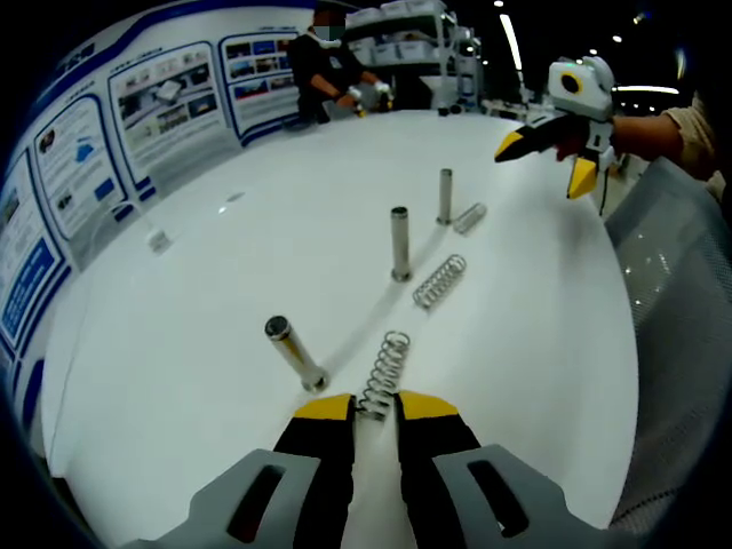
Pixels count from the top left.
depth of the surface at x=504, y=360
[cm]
Roughly 12.8 cm from the viewpoint.
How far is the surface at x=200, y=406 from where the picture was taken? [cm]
Somewhere near 12.0 cm.
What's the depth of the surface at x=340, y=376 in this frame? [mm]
It's roughly 136 mm from the lens.
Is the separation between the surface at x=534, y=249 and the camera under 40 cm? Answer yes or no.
Yes
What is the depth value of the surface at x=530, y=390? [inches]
The camera is 4.3 in from the surface at x=530, y=390.
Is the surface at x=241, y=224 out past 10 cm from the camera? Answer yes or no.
Yes
